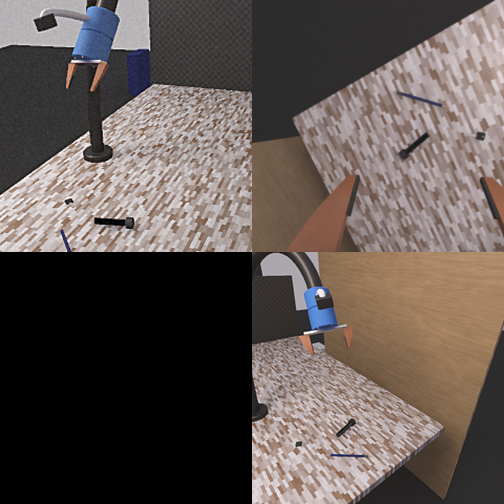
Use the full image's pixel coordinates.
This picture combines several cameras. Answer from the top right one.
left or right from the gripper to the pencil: Right.
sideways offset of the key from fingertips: Right: 16.2 cm.
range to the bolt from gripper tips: 30.0 cm.
